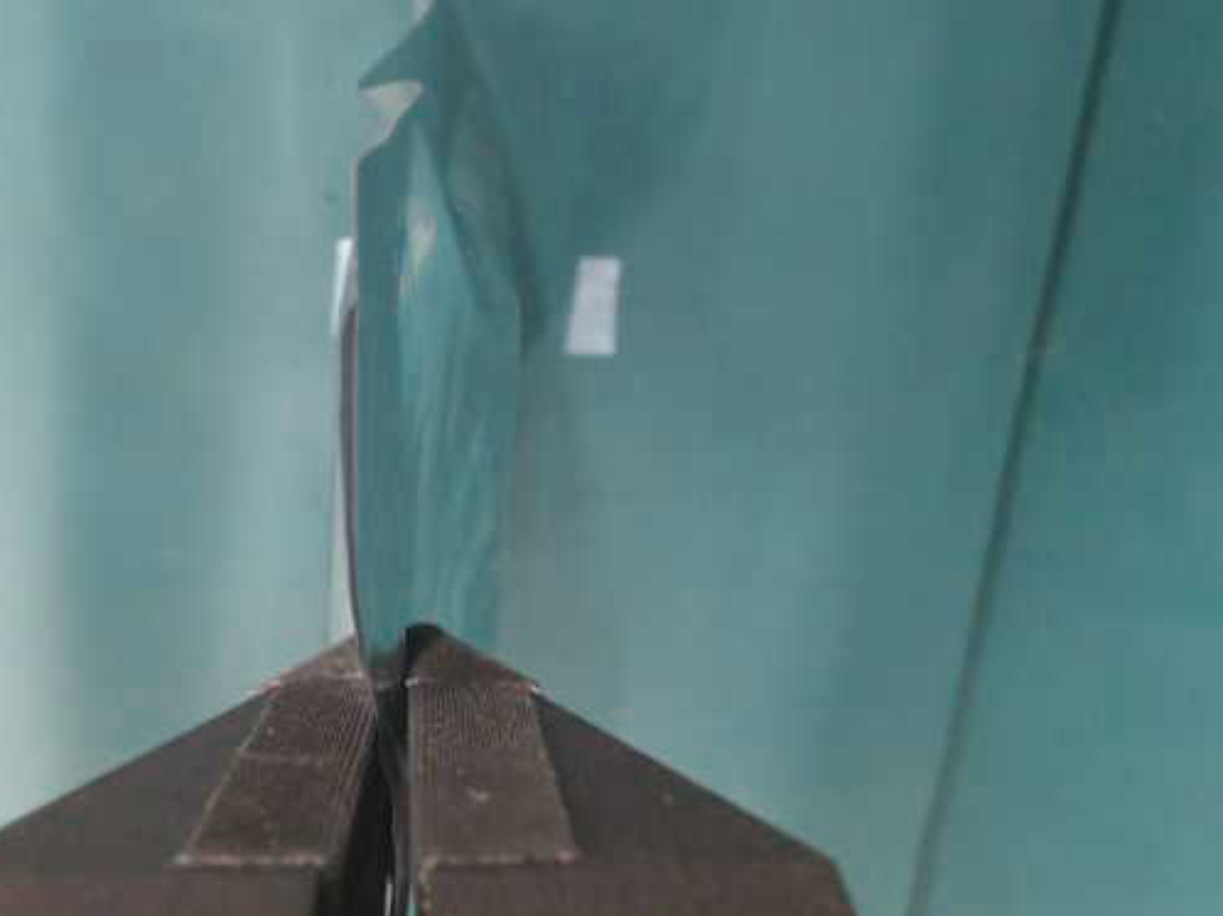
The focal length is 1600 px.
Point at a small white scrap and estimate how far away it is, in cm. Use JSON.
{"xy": [593, 313], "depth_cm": 29.8}
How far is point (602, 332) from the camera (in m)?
0.299
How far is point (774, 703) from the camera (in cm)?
33.5
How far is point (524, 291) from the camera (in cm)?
29.5
